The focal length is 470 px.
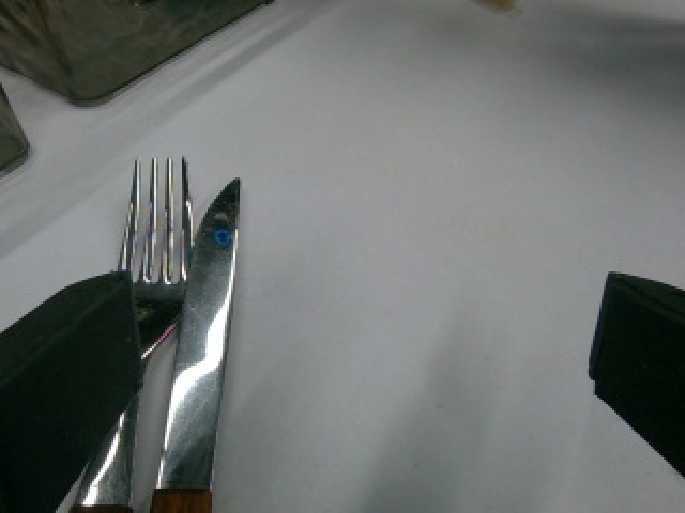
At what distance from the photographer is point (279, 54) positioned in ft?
0.79

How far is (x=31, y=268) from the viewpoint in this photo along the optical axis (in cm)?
14.4

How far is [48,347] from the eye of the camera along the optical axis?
2.31 inches

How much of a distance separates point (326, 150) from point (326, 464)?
12.7cm

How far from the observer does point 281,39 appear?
0.25 m

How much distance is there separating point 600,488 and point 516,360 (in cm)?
3.9

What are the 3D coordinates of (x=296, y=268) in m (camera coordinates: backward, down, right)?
(-0.159, 0.004, -0.016)

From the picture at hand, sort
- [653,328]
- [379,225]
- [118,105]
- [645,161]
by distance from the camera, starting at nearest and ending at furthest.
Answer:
[653,328] → [379,225] → [118,105] → [645,161]

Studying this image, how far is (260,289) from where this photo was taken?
0.496 ft

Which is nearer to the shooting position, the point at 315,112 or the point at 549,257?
the point at 549,257

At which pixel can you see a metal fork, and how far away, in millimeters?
(155,227), 161 millimeters

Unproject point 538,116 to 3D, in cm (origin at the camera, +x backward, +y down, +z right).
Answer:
(-23.6, -7.0, 9.8)

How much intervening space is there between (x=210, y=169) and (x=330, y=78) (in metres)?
0.09

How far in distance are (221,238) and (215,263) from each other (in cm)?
1.1

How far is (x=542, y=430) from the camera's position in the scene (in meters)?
0.14

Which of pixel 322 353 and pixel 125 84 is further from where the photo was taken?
pixel 125 84

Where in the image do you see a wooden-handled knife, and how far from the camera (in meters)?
[208, 311], 0.138 meters

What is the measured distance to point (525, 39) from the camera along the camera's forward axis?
0.944ft

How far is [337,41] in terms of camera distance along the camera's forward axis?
25.8cm
